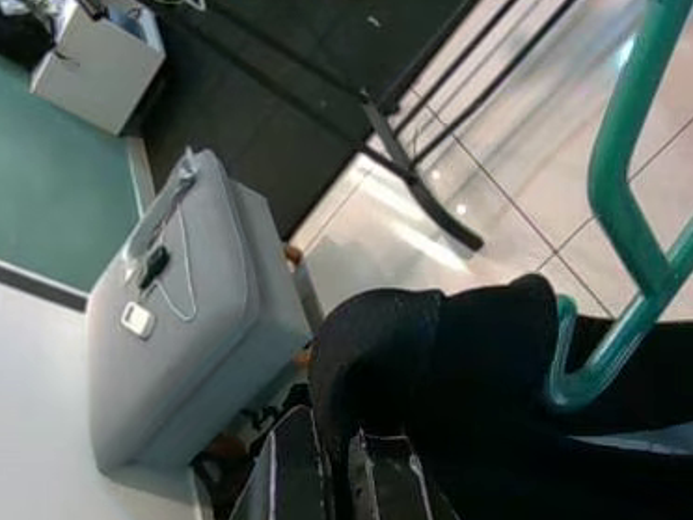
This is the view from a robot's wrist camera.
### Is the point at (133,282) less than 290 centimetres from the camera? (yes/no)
Yes.

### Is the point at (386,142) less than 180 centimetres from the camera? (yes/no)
Yes.

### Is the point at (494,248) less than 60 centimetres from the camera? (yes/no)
No.

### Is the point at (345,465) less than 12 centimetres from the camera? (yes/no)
Yes.

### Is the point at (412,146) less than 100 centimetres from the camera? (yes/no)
No.

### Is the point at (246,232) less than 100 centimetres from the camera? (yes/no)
No.

